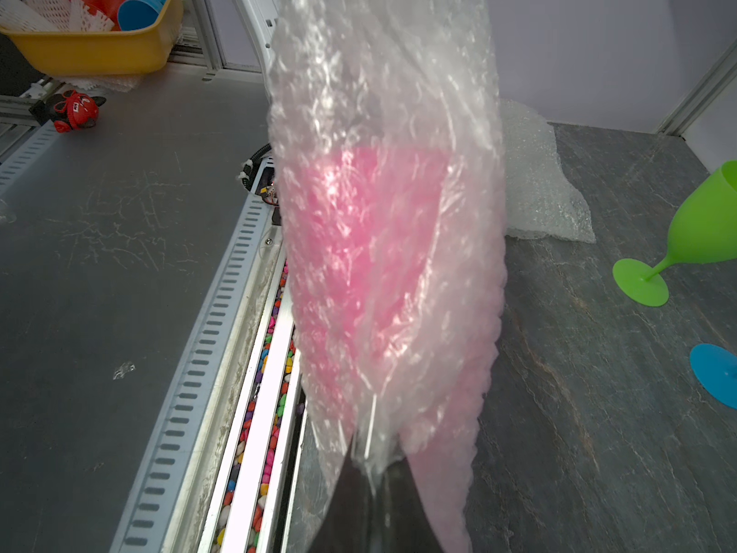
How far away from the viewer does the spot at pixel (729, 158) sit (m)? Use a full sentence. In this image, the depth of the spot at pixel (729, 158) is roughly 0.591 m.
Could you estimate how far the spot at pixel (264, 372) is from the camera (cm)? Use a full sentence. Seen from the camera, the spot at pixel (264, 372) lies at a depth of 34.6 cm.
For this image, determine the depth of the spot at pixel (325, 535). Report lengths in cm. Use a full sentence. The distance between the lens and the spot at pixel (325, 535) is 6.2 cm.
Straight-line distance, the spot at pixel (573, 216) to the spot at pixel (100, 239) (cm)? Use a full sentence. A string stretched from the spot at pixel (573, 216) to the spot at pixel (100, 239) would measure 67.7 cm.
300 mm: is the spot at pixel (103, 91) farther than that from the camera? Yep.
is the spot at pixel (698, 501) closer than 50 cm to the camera Yep.
